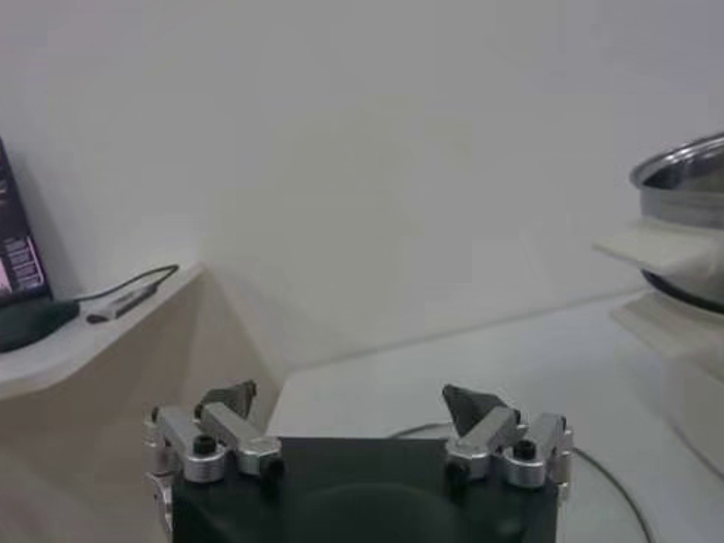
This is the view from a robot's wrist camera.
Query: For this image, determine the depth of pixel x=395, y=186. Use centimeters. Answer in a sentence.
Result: It's 67.4 cm away.
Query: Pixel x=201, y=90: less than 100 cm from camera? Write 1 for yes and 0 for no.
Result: 1
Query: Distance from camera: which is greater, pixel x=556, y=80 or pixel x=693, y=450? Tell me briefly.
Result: Farther: pixel x=556, y=80
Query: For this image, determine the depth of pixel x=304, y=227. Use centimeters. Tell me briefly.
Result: About 69.7 cm.
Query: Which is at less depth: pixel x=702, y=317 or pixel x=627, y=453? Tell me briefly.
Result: Pixel x=702, y=317, I think.
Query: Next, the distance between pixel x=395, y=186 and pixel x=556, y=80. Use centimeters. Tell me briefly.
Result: Somewhere around 23.8 cm.
